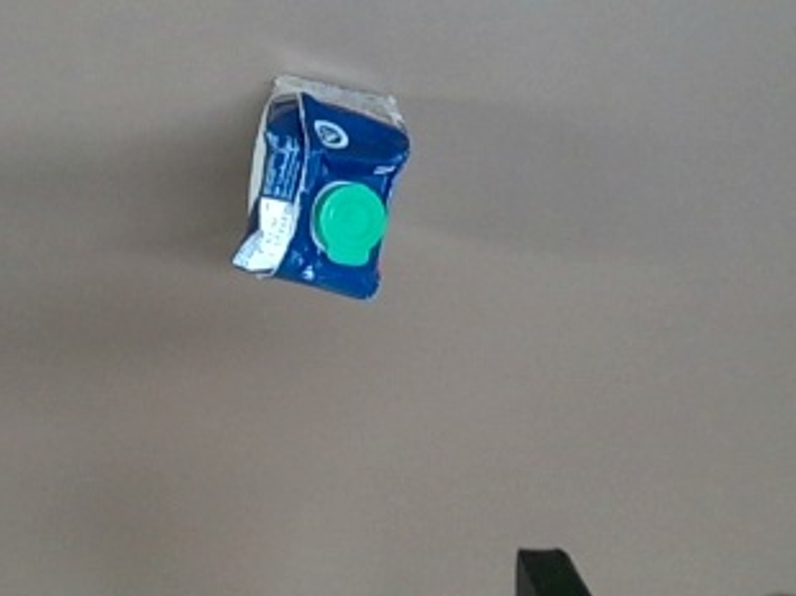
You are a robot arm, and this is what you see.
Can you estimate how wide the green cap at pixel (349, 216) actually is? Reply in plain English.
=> Around 3.2 cm, I'd say.
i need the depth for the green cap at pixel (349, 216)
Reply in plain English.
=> Roughly 43.2 cm.
